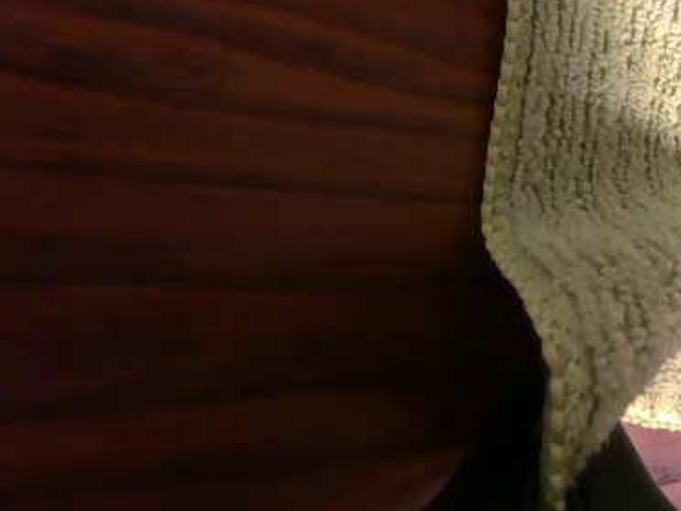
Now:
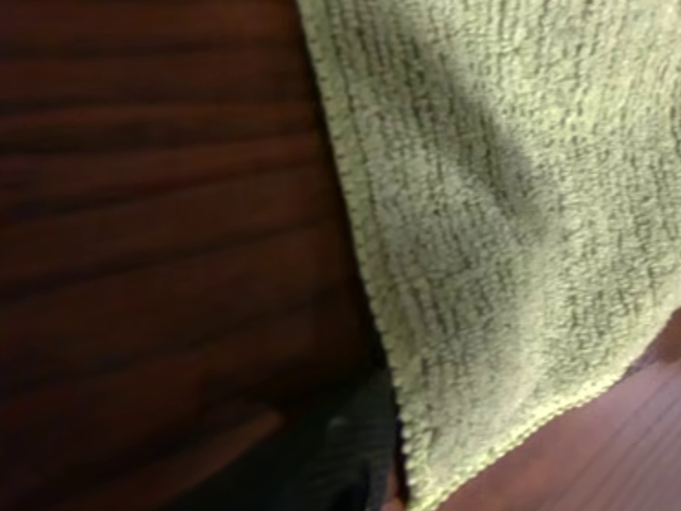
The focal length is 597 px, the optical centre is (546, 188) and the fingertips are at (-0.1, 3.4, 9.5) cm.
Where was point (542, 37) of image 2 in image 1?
out of view
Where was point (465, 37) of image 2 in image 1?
[662, 49]
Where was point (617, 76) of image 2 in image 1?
out of view
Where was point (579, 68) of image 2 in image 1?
out of view
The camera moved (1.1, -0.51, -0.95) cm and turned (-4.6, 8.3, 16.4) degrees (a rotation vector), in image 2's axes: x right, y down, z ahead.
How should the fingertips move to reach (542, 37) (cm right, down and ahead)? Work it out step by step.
In image 1: out of view, so can't triangulate
Depth by eye ~ 11.8 cm
Right of the camera = (x - centre x) * depth / focal length = (542 - 546) * 11.8 / 597 = -0.1 cm
Down from the camera = (y - centre y) * depth / focal length = (37 - 188) * 11.8 / 597 = -3.0 cm
From the fingertips = (right, down, depth) - fingertips = (-0.1, -3.0, 11.8) - (-0.1, 3.4, 9.5) = (0.0, -6.4, 2.3) cm
Between the fingers? no
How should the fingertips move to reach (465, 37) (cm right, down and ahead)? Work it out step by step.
In image 1: (662, 49)
Lens distortion: small
Corrected for the turn = (662, 49) rotated by (4.6, -8.3, -16.4) degrees = (526, -15)
Disparity in x = 526 - 465 = 61 px
Pixels from centre = 526 - 546 = -20 px
Depth = (focal length * move right - pixels from centre * move ahead) / disparity = (597 * 1.1 - (-20) * (-0.95)) / 61 = (656.7 - 19) / 61 = 637.7 / 61 = 10.5 cm
Right of the camera = (x - centre x) * depth / focal length = (465 - 546) * 10.5 / 597 = -1.4 cm
Down from the camera = (y - centre y) * depth / focal length = (37 - 188) * 10.5 / 597 = -2.7 cm
From the fingertips = (right, down, depth) - fingertips = (-1.4, -2.7, 10.5) - (-0.1, 3.4, 9.5) = (-1.3, -6.1, 1.0) cm
Between the fingers? no
